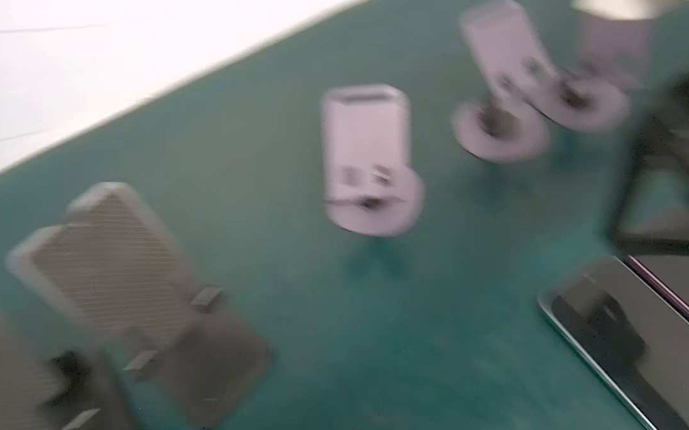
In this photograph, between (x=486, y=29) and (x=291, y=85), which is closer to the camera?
(x=486, y=29)

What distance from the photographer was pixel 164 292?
0.269m

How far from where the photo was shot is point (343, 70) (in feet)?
1.691

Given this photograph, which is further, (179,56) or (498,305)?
(179,56)

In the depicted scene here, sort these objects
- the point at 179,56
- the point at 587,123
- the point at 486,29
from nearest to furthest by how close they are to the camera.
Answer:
the point at 486,29 < the point at 587,123 < the point at 179,56

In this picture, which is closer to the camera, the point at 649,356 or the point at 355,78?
the point at 649,356

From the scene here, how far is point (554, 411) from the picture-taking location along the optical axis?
0.262 metres

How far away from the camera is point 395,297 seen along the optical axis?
32.8 cm

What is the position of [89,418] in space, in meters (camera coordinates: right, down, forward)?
(-0.151, 0.114, 0.250)

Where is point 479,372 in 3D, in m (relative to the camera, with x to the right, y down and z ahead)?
(0.093, 0.103, 0.285)

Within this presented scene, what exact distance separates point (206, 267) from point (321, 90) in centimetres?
23.5

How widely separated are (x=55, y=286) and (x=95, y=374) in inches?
4.40

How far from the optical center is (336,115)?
333 mm

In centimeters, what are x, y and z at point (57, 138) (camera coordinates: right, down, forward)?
(-33.2, -8.0, 51.7)

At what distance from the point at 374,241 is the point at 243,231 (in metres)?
0.121

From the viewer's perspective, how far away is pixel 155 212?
422mm

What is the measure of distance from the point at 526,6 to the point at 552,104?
17.6cm

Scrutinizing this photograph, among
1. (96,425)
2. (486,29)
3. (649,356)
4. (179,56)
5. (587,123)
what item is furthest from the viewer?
(179,56)

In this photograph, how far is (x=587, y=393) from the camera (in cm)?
26.6

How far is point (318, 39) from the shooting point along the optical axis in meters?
0.563

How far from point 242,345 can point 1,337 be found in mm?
140

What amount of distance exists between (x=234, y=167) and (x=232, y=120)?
71 millimetres

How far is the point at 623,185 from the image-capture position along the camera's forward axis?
185 millimetres
